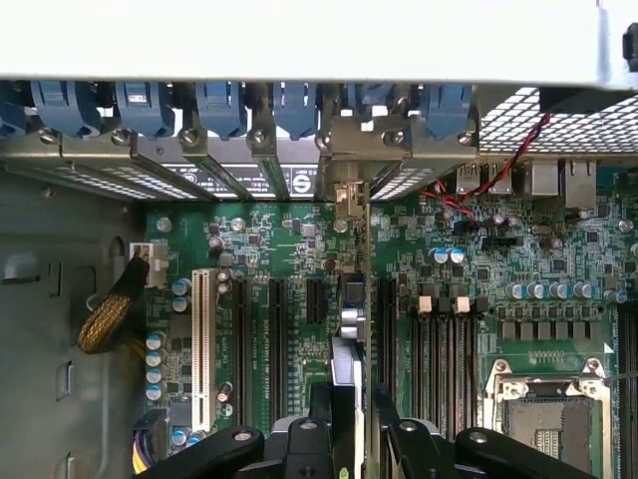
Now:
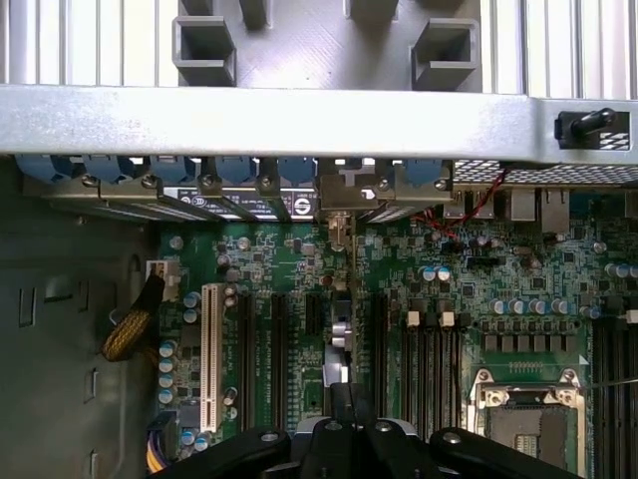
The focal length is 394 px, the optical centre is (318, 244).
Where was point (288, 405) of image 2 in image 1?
[288, 401]
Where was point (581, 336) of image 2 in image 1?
[606, 323]
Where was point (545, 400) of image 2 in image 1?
[568, 392]
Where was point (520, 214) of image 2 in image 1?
[542, 187]
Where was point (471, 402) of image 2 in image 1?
[487, 395]
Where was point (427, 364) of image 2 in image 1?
[439, 354]
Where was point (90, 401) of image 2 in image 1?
[64, 399]
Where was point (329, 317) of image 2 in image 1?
[333, 304]
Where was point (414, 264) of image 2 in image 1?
[424, 246]
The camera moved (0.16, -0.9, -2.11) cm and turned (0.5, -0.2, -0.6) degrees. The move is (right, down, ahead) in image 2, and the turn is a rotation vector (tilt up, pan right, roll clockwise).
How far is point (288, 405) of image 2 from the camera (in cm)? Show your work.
In image 1: (288, 401)
Lens distortion: small
Without the rotation = (288, 401) rotated by (-0.5, 0.2, 0.6) degrees = (288, 405)
Parallax in x = 288 - 288 = 0 px, too small to triangulate
Estimated depth ≈ 24.3 cm
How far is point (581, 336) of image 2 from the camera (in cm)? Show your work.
In image 1: (606, 323)
Lens distortion: small
Without the rotation = (606, 323) rotated by (-0.5, 0.2, 0.6) degrees = (608, 330)
Parallax in x = 608 - 581 = 27 px
Pixels from centre = 608 - 318 = 290 px
Depth = (focal length * move right - pixels from centre * move ahead) / parallax = (394 * 0.16 - 290 * (-2.11)) / 27 = (63.04 - (-611.9)) / 27 = 674.94 / 27 = 25.0 cm
